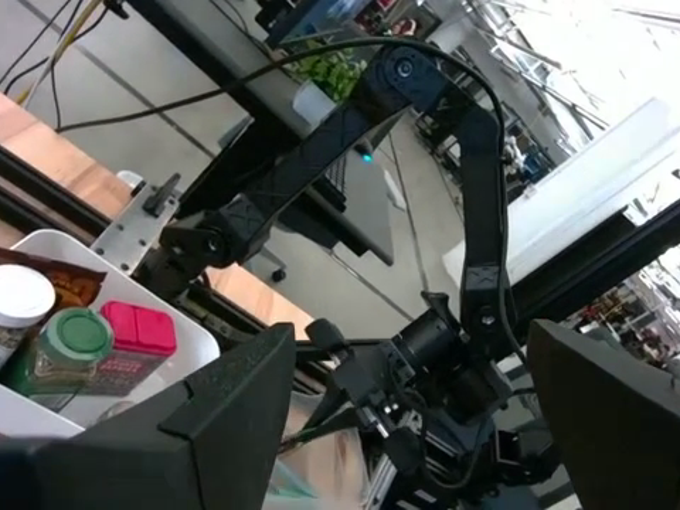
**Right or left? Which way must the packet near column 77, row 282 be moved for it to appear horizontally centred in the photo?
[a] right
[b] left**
[a]

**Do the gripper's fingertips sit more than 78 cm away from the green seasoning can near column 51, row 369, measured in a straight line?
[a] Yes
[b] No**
[b]

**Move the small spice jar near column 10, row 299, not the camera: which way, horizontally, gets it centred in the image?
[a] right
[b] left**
[a]

